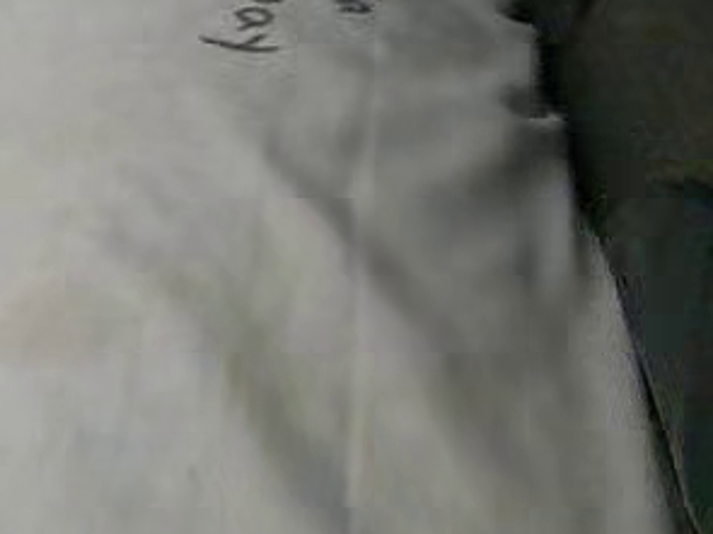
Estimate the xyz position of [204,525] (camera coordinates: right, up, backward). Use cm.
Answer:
(-3.9, -6.5, -25.3)

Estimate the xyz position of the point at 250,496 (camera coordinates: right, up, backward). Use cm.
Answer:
(-2.8, -5.8, -25.7)

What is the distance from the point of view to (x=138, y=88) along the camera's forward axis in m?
0.363

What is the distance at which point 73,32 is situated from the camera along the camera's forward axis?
1.339 ft

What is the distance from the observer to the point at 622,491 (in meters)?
0.276

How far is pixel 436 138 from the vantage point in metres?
0.360

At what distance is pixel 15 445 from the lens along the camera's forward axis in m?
0.274

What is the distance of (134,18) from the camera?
0.400 m

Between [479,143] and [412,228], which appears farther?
[479,143]

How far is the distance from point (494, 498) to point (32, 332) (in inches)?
5.57

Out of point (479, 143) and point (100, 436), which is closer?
point (100, 436)

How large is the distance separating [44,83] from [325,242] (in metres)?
0.155

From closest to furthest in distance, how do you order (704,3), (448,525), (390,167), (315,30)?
(448,525)
(704,3)
(390,167)
(315,30)

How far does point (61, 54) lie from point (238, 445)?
0.210 m

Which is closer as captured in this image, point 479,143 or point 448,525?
point 448,525

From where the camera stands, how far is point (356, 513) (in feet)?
0.833

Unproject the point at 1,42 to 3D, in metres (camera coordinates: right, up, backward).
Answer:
(-0.168, 0.106, -0.442)

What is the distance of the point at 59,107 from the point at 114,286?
0.104 meters

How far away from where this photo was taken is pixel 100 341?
0.288 metres

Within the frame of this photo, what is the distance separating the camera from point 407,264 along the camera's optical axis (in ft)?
1.018

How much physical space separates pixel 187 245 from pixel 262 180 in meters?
0.035

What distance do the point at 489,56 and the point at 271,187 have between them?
0.471ft

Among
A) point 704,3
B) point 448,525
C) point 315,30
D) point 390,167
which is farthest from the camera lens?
point 315,30
